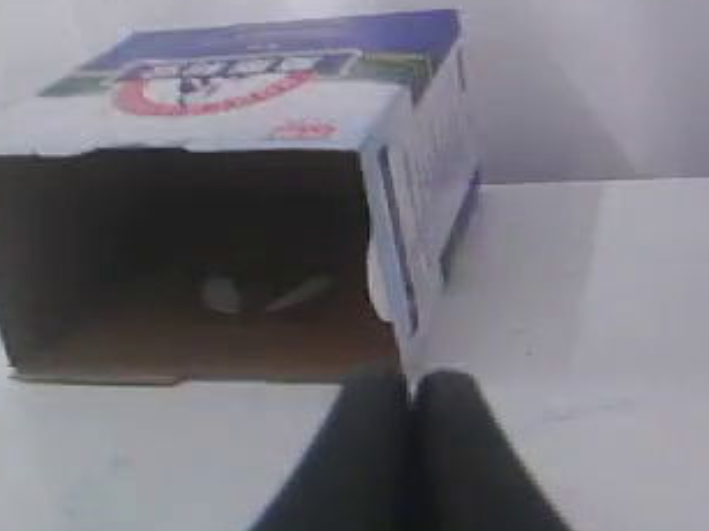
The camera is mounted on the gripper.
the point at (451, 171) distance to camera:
69.6 centimeters
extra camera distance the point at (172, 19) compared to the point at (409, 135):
27.8 centimeters
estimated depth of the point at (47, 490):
57.5 centimeters
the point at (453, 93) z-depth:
71.0 centimeters
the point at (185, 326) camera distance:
68.3 centimeters
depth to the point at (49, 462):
59.5 centimeters
